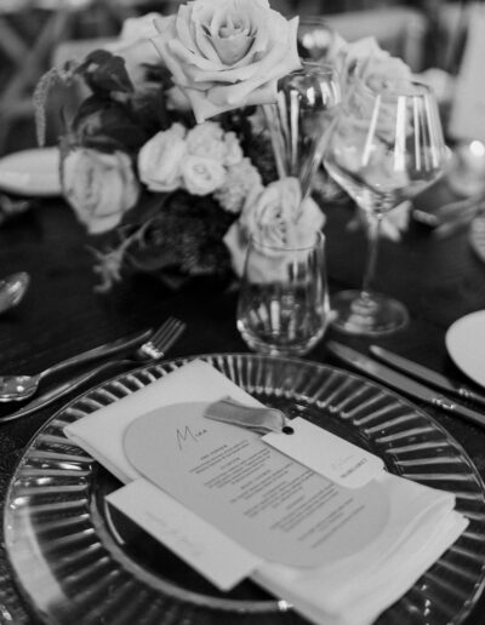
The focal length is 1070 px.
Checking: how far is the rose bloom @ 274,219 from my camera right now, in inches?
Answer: 34.1
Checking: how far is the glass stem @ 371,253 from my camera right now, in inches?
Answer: 37.0
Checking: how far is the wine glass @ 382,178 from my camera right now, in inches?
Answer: 34.6
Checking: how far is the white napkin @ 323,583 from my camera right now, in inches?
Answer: 23.8
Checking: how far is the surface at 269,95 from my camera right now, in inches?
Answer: 31.8
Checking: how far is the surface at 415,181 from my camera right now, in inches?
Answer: 34.6
